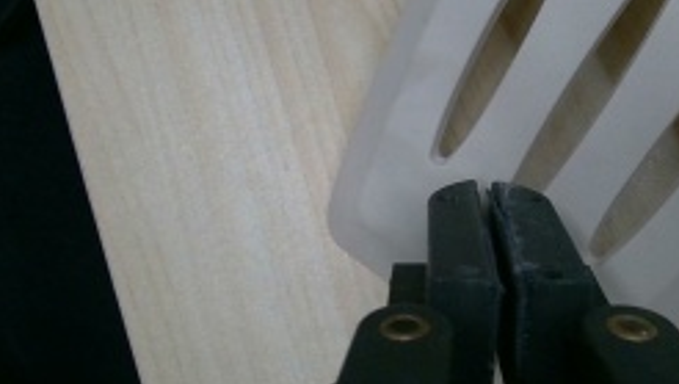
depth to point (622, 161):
4.0 inches
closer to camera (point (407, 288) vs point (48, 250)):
Point (407, 288)
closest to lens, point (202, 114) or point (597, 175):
Point (597, 175)
